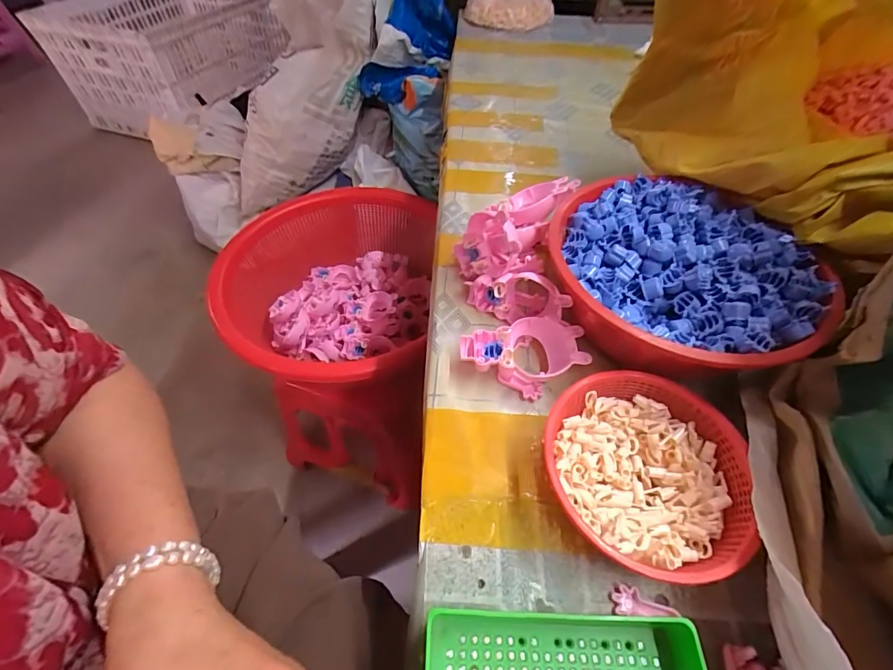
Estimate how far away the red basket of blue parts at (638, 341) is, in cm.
36.0
